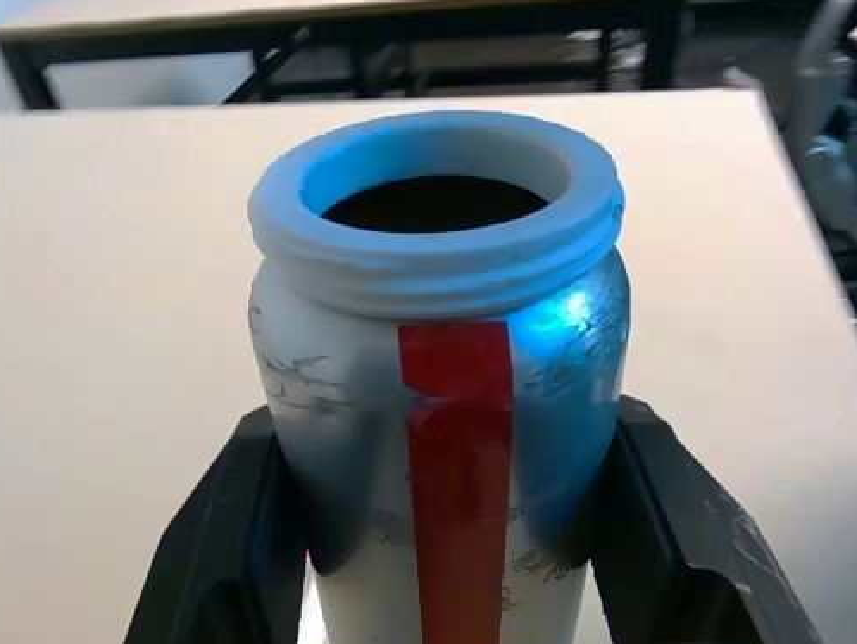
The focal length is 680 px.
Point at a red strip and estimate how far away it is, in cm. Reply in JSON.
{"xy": [457, 373], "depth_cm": 8.1}
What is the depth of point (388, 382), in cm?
8.2
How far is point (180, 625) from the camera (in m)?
0.073
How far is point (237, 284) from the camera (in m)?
0.462
